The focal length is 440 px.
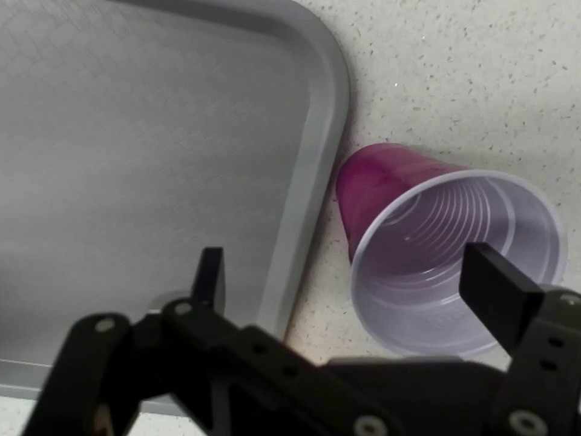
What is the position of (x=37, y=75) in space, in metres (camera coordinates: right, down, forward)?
(-0.147, -0.083, 0.247)

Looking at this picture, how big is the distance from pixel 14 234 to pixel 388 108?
0.850 ft

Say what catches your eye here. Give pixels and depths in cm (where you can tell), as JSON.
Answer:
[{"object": "tray", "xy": [111, 152], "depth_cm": 27.0}, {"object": "purple cup", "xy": [383, 176]}]

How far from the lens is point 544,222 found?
19.5 centimetres

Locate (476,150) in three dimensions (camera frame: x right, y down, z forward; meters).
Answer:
(0.122, -0.045, 0.301)

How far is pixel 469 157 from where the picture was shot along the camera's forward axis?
303 mm

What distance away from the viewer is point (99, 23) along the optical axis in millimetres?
241

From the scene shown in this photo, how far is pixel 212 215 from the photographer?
295 millimetres

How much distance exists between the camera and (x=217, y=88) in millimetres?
263

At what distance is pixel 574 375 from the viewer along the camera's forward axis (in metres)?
0.084

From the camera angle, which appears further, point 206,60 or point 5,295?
point 5,295

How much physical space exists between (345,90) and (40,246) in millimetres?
224

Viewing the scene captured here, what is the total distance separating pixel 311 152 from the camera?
0.279 metres

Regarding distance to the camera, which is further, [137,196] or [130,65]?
[137,196]

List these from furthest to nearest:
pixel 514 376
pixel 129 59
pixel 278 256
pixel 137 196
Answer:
pixel 278 256 → pixel 137 196 → pixel 129 59 → pixel 514 376

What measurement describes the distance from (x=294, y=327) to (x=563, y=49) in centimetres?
25.7

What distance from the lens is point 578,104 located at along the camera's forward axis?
296 mm

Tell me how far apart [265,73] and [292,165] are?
0.060 meters
